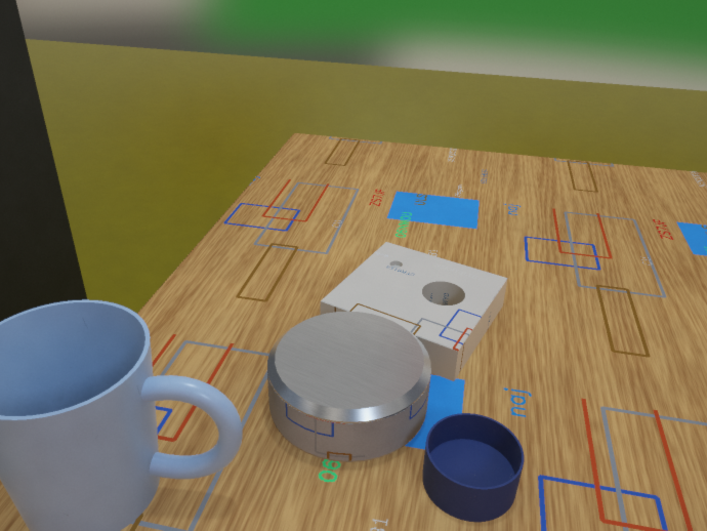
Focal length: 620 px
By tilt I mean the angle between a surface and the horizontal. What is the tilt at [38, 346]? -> 86 degrees.
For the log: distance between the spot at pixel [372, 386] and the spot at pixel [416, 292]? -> 11 centimetres.
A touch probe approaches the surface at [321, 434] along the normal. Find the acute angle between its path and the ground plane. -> 0 degrees.
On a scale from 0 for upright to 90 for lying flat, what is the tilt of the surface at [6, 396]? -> 5 degrees.
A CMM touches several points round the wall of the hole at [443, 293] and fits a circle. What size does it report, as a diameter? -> 3 centimetres.
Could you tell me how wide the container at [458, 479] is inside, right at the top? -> 4 centimetres.
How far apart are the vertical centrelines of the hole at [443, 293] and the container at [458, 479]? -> 13 centimetres.
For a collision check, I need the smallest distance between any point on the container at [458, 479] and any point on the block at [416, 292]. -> 5 centimetres.
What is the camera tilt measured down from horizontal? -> 32 degrees.
